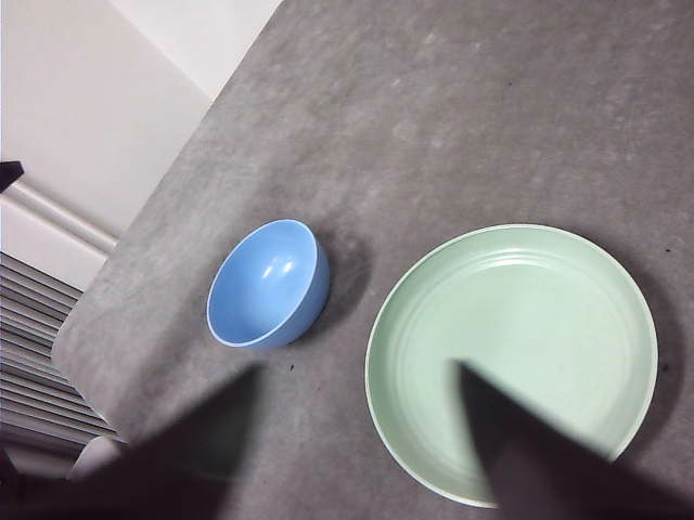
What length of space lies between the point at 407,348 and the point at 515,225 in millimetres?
127

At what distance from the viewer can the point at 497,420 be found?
106 mm

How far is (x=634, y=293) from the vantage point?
0.304 metres

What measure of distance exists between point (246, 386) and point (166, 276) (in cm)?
25.7

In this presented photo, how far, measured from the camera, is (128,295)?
696 mm

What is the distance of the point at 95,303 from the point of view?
73.7 centimetres

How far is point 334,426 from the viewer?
0.404 metres

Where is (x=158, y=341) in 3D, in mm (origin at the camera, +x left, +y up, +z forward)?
(241, -102, 600)

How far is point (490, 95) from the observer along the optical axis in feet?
1.629

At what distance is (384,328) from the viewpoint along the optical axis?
1.282ft

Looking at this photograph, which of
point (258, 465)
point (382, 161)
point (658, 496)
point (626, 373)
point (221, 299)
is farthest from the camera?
point (382, 161)

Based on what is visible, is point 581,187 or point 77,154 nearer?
point 581,187

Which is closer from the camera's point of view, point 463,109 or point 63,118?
point 463,109

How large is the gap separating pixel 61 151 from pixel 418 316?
1159mm

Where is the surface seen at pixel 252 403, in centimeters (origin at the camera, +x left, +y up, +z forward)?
(9.9, -13.8, 46.7)

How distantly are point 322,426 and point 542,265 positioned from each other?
22.0 centimetres

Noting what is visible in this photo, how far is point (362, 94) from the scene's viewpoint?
0.626 meters
